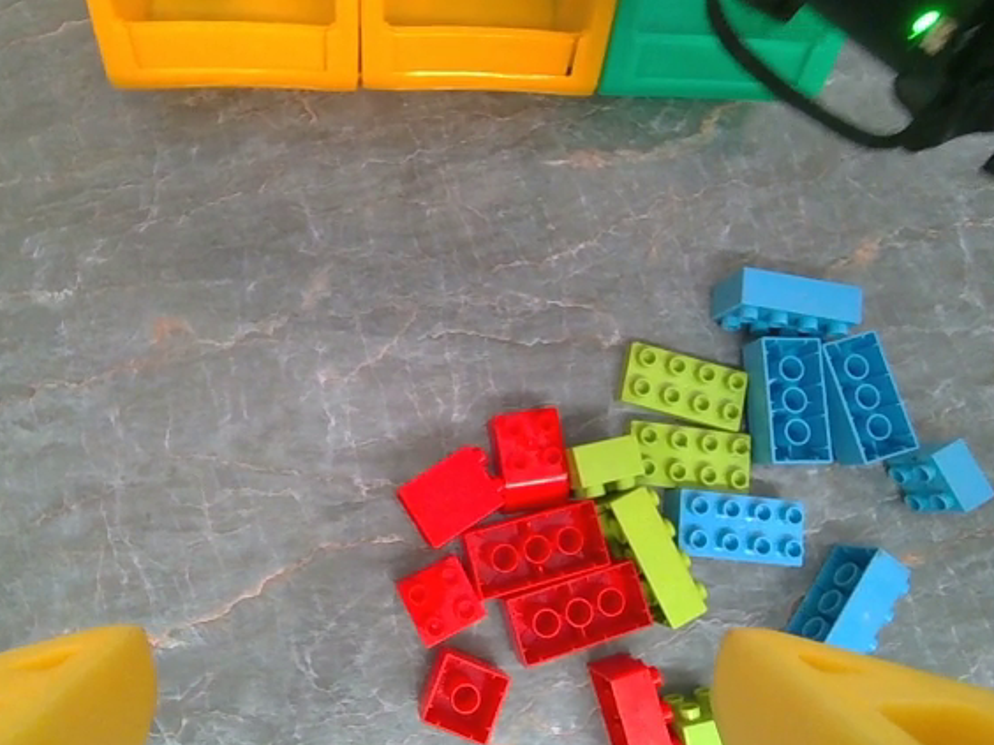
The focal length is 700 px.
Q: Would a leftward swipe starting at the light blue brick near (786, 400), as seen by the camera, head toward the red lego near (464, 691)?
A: yes
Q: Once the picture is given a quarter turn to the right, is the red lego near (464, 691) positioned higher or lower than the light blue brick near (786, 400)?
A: higher
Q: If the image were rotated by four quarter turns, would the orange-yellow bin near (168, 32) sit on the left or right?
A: left
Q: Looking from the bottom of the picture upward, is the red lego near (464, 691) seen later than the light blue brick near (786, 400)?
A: no
